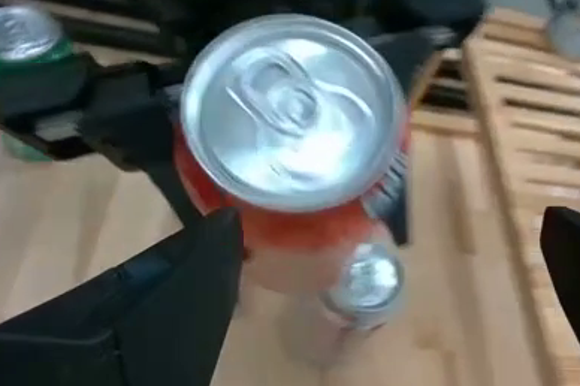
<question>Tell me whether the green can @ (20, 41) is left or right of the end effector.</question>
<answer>Left.</answer>
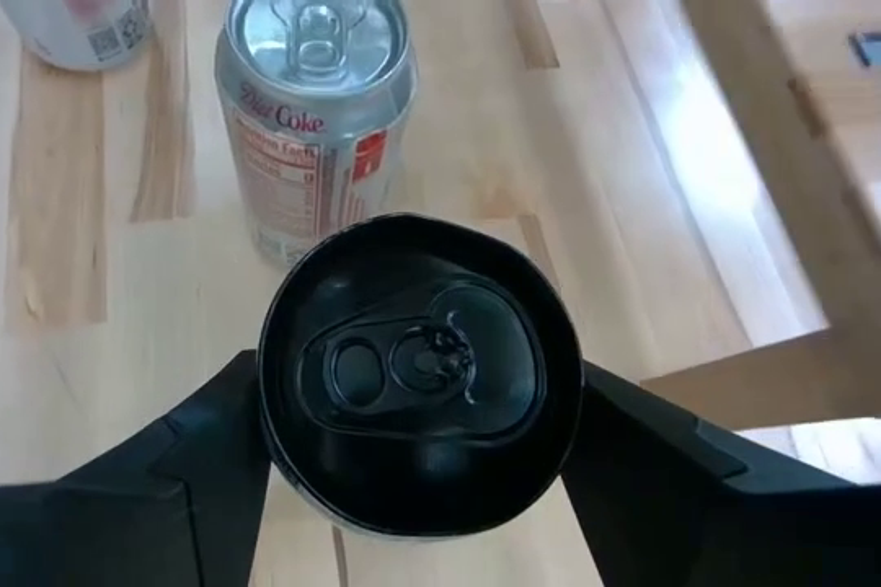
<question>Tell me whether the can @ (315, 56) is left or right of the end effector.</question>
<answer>Left.</answer>
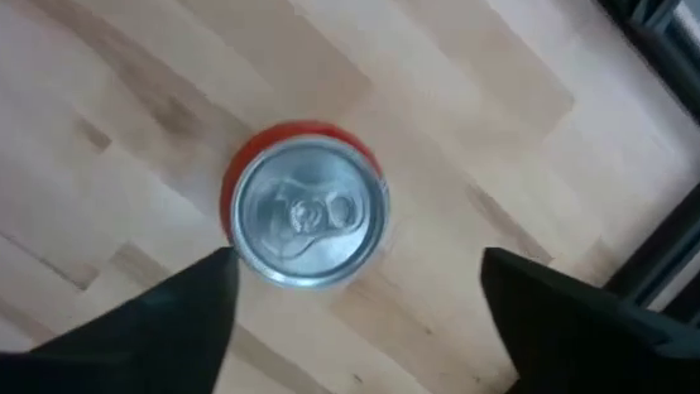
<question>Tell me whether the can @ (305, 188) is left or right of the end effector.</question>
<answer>Left.</answer>
